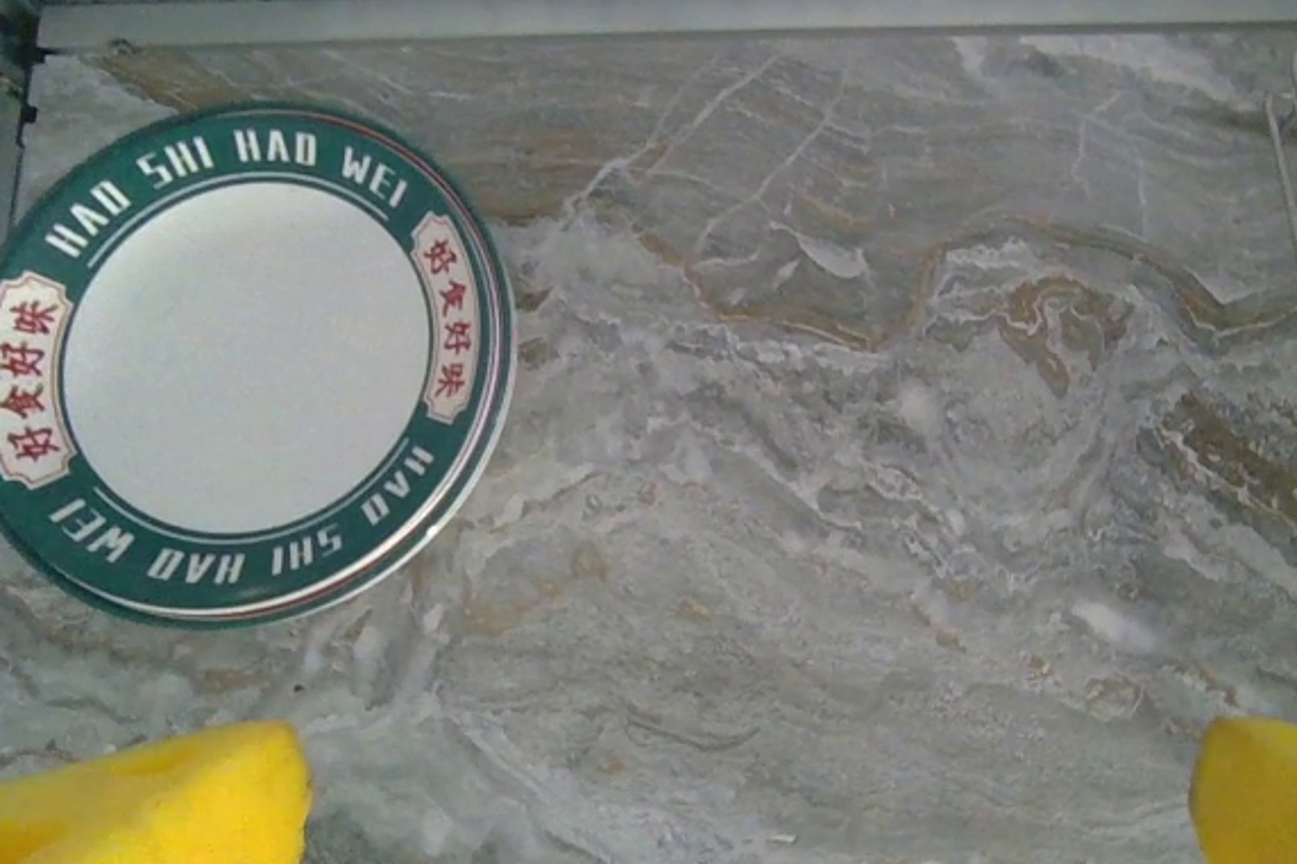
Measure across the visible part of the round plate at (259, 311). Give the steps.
Real size ~ 18.8 cm
Edge pixels: (257, 105), (257, 620)
Size in the image = 620 - 105 = 515 px
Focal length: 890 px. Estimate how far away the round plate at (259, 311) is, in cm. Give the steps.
Distance = focal length * real size / size in the image = 890 * 18.8 / 515 = 32.5 cm
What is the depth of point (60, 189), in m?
0.321
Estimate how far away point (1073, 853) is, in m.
0.317
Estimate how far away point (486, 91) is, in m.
0.378
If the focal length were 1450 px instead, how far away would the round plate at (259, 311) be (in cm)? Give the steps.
Distance = focal length * real size / size in the image = 1450 * 18.8 / 515 = 52.9 cm
